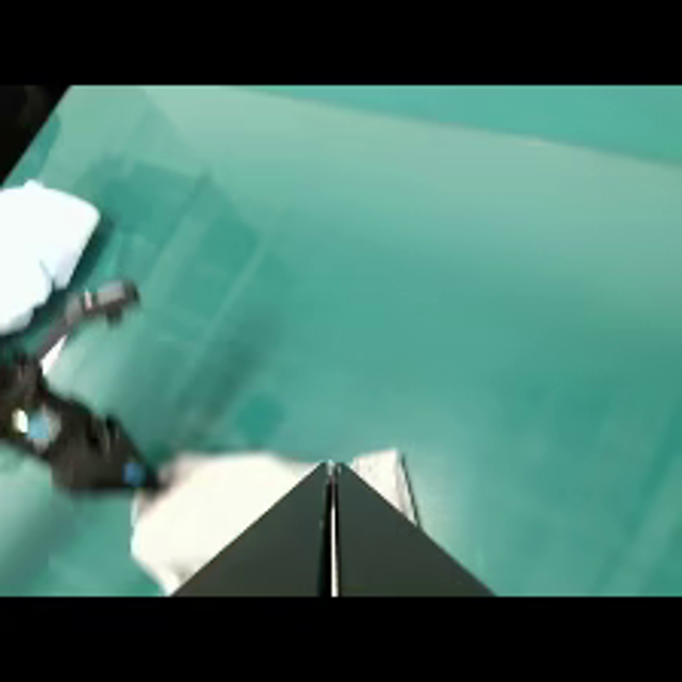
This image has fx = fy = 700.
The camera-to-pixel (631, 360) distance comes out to 20.8in.
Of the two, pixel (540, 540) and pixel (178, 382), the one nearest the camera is pixel (540, 540).
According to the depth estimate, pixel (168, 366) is 27.1in from the camera.
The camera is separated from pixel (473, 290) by 23.6in.
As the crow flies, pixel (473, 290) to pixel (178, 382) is 11.4in.
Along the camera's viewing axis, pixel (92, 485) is 20.8in out.
